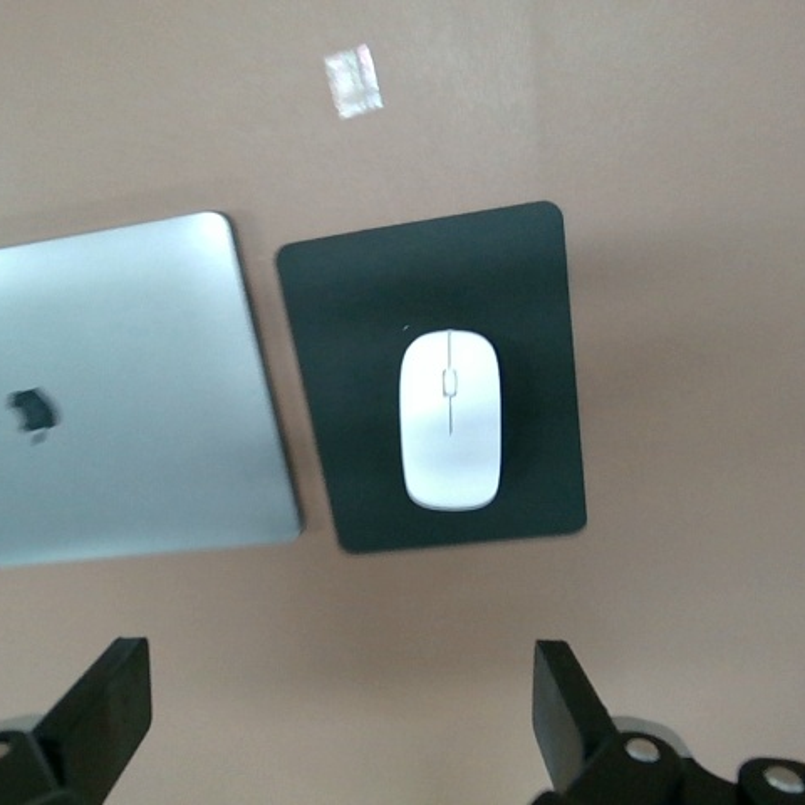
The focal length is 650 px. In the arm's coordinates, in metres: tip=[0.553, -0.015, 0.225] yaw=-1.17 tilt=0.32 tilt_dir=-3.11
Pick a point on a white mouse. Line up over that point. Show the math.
White mouse: pixel (451, 389)
Where the gripper would land: (412, 370)
Offset right in the image ≈ 0.024 m
Offset up in the image ≈ -0.010 m
Image right, in the arm's axes = (cos(yaw), sin(yaw)) = (cos(-1.17), sin(-1.17)) = (0.390, -0.921)
Image up, in the arm's axes = (-sin(yaw), cos(yaw)) = (0.921, 0.390)
Move = offset right × image right + offset up × image up = 0.024 × (0.390, -0.921) + (-0.010) × (0.921, 0.390) = (0.000, -0.026) m
Target = tip + move = (0.553, -0.015) + (0.000, -0.026) = (0.553, -0.041) m
Length of the move = √(0.000² + (-0.026)²) = 0.026 m
Lined up to begin with (within 0.02 m)? 0.026 ≥ 0.02, so no
